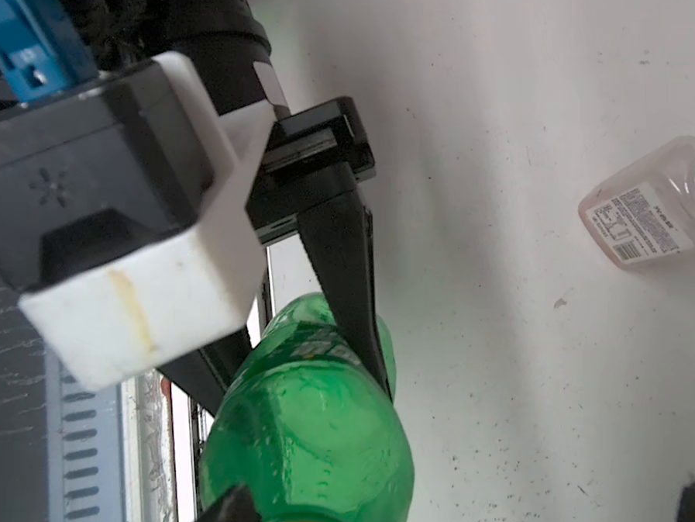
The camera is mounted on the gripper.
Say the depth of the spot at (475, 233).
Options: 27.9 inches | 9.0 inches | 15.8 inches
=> 15.8 inches
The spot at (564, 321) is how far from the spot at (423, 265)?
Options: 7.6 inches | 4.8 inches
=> 4.8 inches
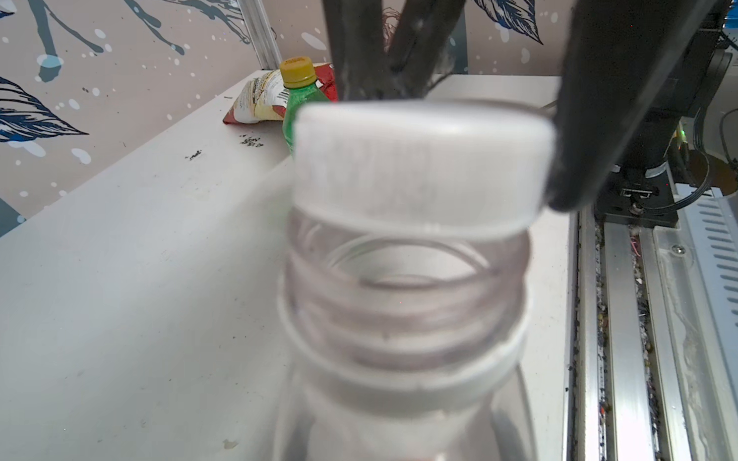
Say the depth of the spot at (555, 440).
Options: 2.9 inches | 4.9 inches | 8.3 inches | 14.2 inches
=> 8.3 inches
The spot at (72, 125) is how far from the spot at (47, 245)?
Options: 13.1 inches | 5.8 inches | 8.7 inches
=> 8.7 inches
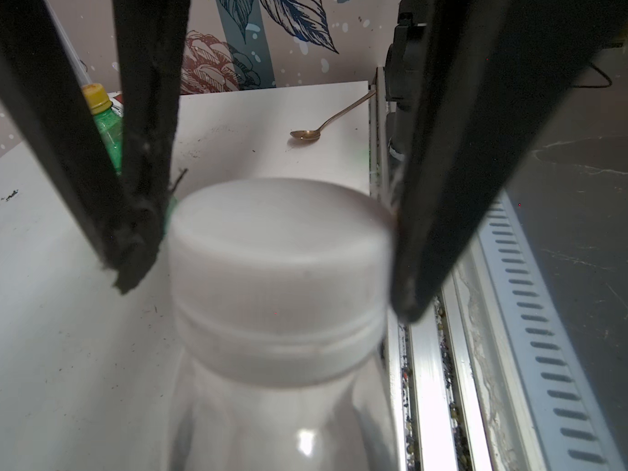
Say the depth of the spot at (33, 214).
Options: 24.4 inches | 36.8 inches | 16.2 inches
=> 16.2 inches
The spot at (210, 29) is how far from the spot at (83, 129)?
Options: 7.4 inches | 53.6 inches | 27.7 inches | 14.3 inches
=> 27.7 inches
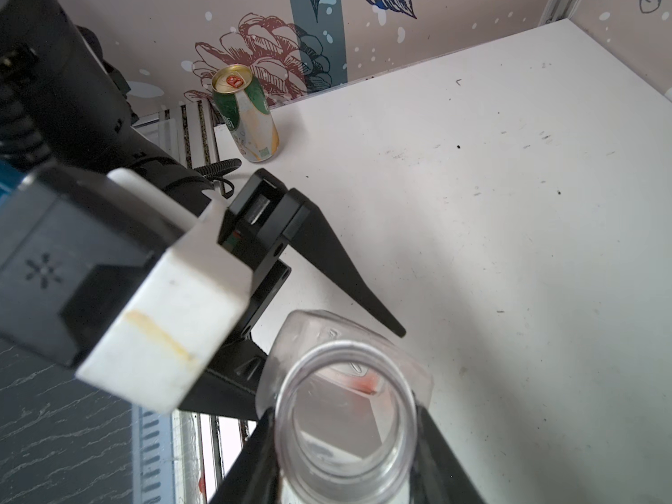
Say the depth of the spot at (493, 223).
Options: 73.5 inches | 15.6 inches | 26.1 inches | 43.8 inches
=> 15.6 inches
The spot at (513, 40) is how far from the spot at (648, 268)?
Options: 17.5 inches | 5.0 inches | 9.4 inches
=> 17.5 inches
